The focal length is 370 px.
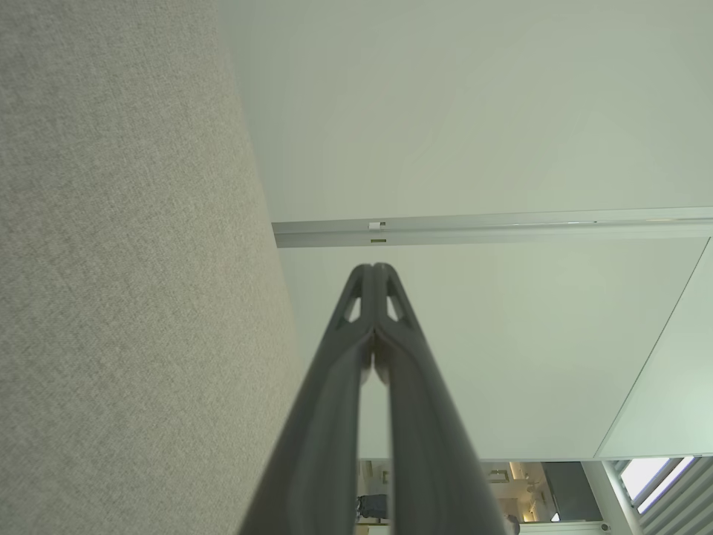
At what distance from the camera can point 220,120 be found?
31.6 cm

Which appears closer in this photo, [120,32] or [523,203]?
[120,32]

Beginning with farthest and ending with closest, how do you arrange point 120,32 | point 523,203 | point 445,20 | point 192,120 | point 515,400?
point 515,400 → point 523,203 → point 445,20 → point 192,120 → point 120,32

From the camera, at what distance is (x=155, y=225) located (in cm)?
22.5

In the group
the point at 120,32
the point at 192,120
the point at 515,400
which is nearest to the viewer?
the point at 120,32

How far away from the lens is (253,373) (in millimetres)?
366

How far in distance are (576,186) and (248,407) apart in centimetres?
70.0

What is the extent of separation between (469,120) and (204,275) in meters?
0.548

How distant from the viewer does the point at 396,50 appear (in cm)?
57.4

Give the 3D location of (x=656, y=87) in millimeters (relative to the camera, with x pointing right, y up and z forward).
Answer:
(520, 312, 575)

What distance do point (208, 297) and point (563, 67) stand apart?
0.653m

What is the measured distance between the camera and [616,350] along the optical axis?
0.931 m

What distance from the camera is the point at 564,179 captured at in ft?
2.227

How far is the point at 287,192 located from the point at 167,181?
51.3cm

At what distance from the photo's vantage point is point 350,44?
0.573 meters

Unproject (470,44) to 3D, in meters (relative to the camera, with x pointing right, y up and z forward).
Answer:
(0.189, 0.366, 0.561)

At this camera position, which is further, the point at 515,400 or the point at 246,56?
the point at 515,400

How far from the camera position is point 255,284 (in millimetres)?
382

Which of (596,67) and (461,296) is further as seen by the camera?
(461,296)

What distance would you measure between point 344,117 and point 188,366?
0.528 metres

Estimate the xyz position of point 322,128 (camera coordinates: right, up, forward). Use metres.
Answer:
(-0.060, 0.261, 0.658)

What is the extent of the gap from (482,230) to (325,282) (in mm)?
382

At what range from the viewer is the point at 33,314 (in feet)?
0.487
